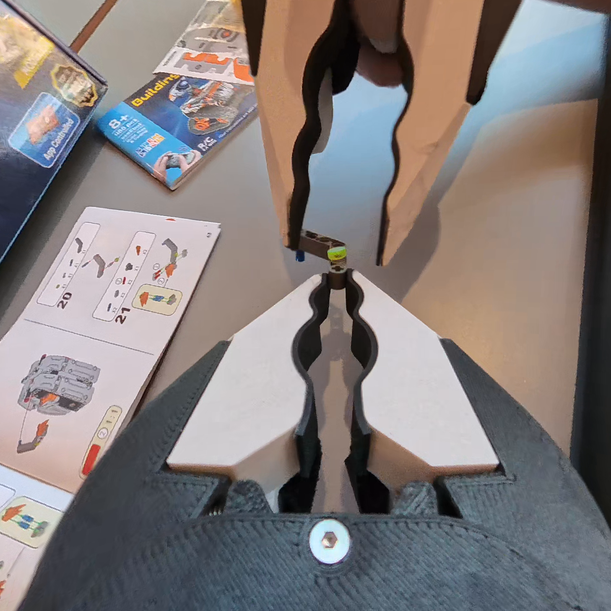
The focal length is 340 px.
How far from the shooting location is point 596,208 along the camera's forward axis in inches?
7.07

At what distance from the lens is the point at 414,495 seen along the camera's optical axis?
57mm

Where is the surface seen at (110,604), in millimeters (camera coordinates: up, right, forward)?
(-39, -25, 47)

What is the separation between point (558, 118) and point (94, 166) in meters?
0.369

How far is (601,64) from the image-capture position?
22.0 centimetres

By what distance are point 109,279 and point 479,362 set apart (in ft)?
0.834

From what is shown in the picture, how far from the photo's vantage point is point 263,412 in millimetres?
76

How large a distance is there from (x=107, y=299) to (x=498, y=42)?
0.858ft

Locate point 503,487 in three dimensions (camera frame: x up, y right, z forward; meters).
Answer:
(-0.033, 0.036, 0.057)

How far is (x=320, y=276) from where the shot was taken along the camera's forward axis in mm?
128

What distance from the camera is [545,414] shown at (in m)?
0.156

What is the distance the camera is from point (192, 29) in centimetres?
35.8

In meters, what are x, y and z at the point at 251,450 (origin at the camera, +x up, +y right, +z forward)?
(-0.029, -0.010, 0.068)

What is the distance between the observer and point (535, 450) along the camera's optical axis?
0.202 ft

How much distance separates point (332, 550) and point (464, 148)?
251 mm

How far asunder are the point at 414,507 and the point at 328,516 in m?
0.015

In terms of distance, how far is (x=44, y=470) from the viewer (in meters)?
0.212
